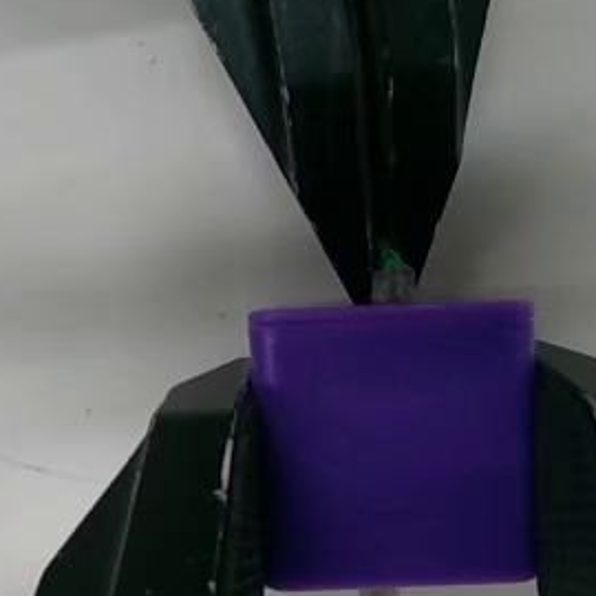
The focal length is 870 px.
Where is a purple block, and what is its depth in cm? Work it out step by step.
Pixel: (394, 447)
Edge pixels: (391, 304), (401, 585)
Size in the image = √((401 − 391)² + (585 − 304)²) = 281 px
Real size ≈ 2.7 cm
Depth = focal length × real size ÷ size in the image = 870 × 2.7 ÷ 281 = 8.4 cm
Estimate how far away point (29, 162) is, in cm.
11.2
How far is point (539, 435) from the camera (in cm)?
8.4
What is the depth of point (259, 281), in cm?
11.2
